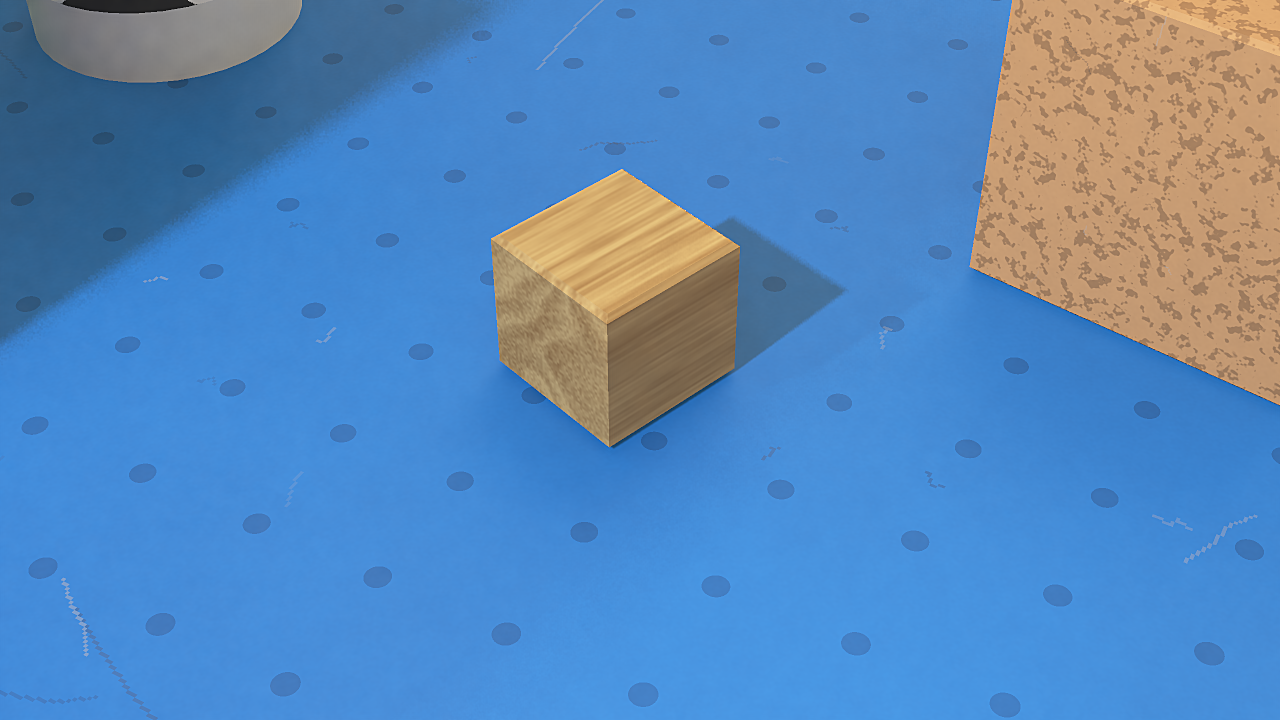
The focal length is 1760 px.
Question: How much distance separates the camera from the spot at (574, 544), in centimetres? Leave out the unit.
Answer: 24.6

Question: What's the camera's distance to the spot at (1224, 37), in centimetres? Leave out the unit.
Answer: 23.8

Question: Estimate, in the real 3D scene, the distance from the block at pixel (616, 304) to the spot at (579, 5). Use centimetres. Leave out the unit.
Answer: 12.6

